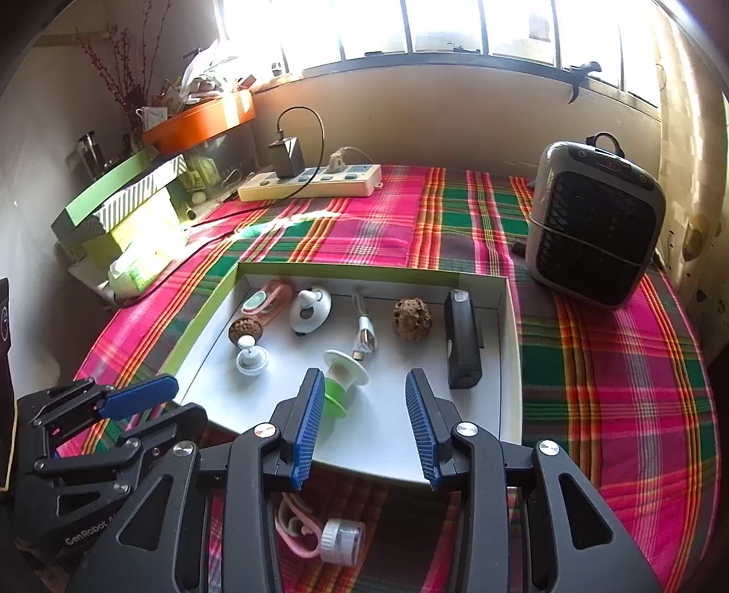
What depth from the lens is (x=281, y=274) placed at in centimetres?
24.5

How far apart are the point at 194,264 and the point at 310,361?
0.249 metres

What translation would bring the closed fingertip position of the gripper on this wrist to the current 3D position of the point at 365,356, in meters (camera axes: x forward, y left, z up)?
(0.071, -0.001, 0.001)

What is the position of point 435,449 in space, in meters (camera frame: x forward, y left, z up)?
(0.071, -0.021, -0.041)

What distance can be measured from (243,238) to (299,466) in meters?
0.348

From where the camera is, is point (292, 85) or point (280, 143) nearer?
point (280, 143)

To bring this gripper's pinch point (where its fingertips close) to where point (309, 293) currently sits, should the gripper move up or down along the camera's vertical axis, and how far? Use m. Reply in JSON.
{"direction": "up", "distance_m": 0.047}

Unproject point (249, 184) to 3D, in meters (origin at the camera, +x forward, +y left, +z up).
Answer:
(0.449, 0.205, 0.221)

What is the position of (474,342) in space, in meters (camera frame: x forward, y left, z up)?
(0.165, -0.070, -0.023)

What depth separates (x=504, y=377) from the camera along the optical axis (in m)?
0.163

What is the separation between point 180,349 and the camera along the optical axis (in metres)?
0.187

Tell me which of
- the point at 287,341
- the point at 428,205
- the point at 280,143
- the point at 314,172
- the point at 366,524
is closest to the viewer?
the point at 366,524

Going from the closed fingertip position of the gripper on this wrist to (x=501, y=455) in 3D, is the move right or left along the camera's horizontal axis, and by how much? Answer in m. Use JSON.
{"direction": "right", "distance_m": 0.038}

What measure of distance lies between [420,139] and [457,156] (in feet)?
0.256

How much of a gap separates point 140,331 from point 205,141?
1.319 ft

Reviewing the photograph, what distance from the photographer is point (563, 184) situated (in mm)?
151

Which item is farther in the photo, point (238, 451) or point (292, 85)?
point (292, 85)

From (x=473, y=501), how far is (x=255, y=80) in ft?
2.372

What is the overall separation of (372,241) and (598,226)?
0.224 meters

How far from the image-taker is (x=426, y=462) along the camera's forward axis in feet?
0.250

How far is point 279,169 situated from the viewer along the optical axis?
416 mm

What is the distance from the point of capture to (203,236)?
38.7 centimetres

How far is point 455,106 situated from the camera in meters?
0.395

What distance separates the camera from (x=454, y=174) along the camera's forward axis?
16.28 inches

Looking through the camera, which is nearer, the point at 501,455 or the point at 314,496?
the point at 501,455

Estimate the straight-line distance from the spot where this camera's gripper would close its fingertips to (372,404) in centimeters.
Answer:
5.3

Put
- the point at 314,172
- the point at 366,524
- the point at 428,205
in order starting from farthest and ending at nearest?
the point at 314,172 > the point at 428,205 > the point at 366,524
